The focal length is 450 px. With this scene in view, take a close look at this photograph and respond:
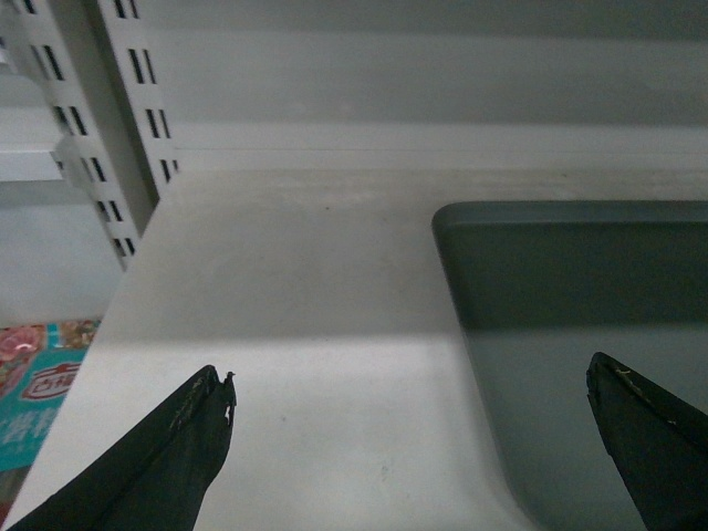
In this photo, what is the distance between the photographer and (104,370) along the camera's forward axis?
10.32 inches

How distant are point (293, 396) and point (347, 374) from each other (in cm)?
3.4

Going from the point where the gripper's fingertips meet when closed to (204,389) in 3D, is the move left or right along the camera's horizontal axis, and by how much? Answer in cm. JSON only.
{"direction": "left", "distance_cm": 4.0}

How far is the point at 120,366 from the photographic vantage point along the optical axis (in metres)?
0.264

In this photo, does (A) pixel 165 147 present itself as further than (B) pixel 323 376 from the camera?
Yes

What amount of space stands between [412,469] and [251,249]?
0.204 m

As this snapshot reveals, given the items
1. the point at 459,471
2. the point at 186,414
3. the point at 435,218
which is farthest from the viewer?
the point at 435,218

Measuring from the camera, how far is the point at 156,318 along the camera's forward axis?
0.961 ft

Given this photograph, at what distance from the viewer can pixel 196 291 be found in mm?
313

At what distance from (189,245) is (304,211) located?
0.321 feet

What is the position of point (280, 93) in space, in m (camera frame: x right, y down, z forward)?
(-0.070, -0.157, 0.392)

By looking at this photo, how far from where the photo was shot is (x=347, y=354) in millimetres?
274

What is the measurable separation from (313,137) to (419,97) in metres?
0.103

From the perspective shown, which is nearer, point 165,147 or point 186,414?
point 186,414

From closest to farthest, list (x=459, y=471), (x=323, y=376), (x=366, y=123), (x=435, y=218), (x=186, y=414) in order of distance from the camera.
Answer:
1. (x=186, y=414)
2. (x=459, y=471)
3. (x=323, y=376)
4. (x=435, y=218)
5. (x=366, y=123)

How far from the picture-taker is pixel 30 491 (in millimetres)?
212

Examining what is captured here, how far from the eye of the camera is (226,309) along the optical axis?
30.0cm

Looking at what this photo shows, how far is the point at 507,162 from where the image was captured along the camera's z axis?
1.464 feet

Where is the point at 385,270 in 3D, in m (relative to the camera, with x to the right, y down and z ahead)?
(0.018, -0.002, 0.333)

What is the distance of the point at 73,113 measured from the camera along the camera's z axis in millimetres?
399

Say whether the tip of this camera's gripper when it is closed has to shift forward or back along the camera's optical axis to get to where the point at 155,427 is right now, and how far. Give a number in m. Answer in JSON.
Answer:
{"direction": "back", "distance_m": 0.023}

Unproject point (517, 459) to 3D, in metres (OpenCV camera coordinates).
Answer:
(0.078, 0.094, 0.221)

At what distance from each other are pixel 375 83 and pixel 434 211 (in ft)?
0.403

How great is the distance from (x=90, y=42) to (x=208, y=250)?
20.4cm

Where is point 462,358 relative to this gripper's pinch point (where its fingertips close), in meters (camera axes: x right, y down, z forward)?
(0.054, 0.030, 0.173)

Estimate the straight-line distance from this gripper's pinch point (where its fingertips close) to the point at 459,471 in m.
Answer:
0.149
